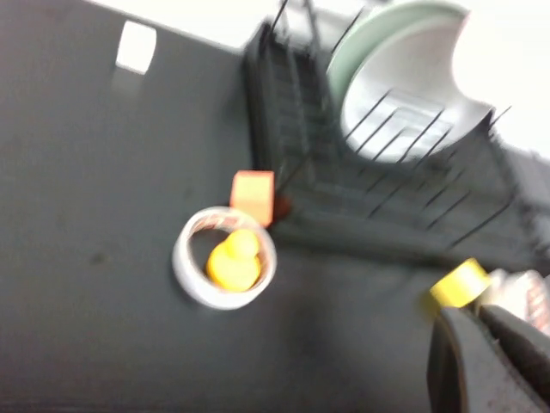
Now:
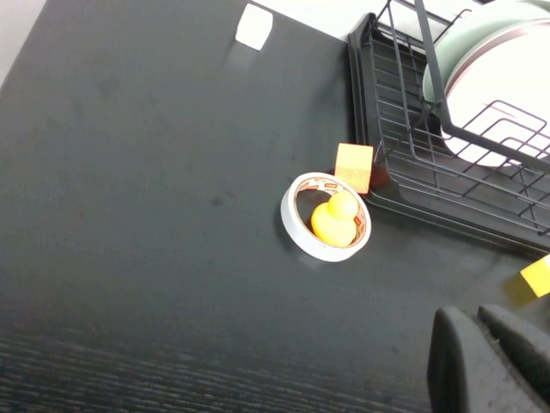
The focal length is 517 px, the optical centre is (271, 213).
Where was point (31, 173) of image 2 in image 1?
out of view
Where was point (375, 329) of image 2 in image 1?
[284, 376]
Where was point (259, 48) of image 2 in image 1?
[145, 71]
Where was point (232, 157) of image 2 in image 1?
[116, 201]
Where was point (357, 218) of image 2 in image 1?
[258, 255]
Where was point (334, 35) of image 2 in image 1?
[231, 45]
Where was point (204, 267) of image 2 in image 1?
[84, 339]
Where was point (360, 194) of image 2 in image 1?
[263, 225]
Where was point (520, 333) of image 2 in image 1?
on the gripper
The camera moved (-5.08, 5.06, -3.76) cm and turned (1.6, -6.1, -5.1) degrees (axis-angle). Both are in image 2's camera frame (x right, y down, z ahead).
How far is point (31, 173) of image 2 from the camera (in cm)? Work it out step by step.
Same point in image 1: out of view, so can't triangulate
Depth by eye ≈ 43.0 cm
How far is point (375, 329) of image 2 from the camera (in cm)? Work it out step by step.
Same point in image 1: (284, 376)
Lens distortion: small
Without the rotation = (284, 376) rotated by (-1.6, 6.1, 5.1) degrees = (324, 396)
Shift in y = 396 − 329 = 67 px
Pixels from centre = 396 − 213 = 183 px
Depth = (focal length × move down − pixels from centre × move ahead) ÷ shift = (517 × 5.06 − 183 × (-3.76)) ÷ 67 = (2616.02 − (-688.08)) ÷ 67 = 3304.1 ÷ 67 = 49.3 cm
